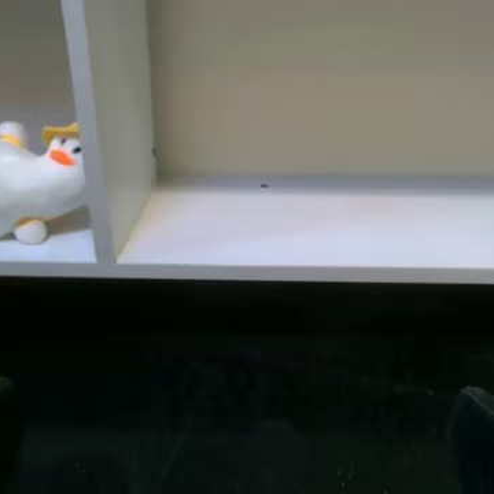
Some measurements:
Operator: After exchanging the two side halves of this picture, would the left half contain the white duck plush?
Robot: no
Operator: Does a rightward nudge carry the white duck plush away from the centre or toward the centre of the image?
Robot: toward the centre
